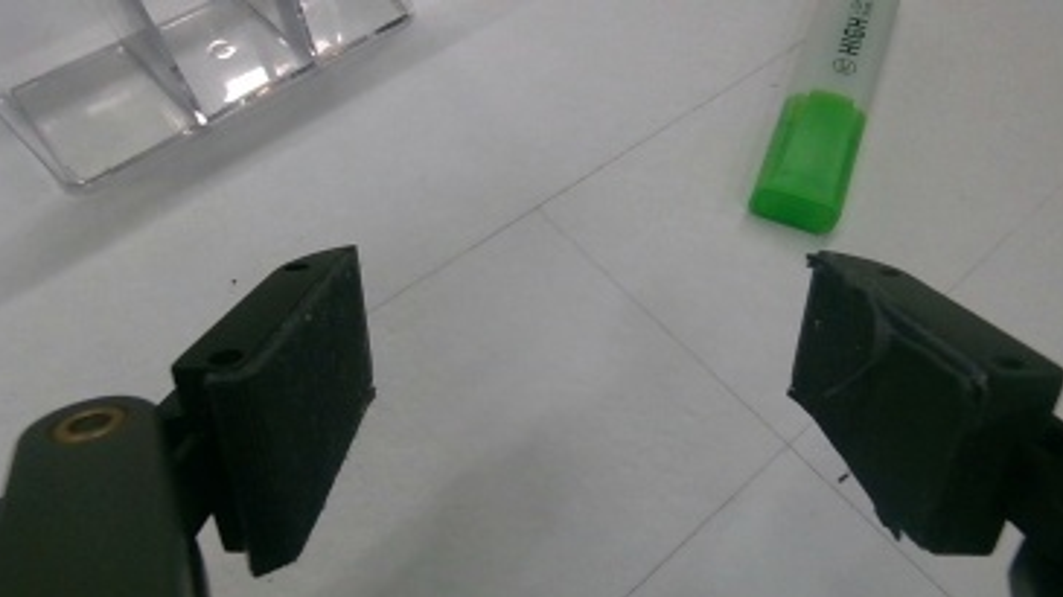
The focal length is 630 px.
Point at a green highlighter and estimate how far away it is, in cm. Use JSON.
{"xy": [796, 199], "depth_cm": 17.0}
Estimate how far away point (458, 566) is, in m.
0.132
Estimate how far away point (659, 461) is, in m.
0.144
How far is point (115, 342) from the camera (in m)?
0.158
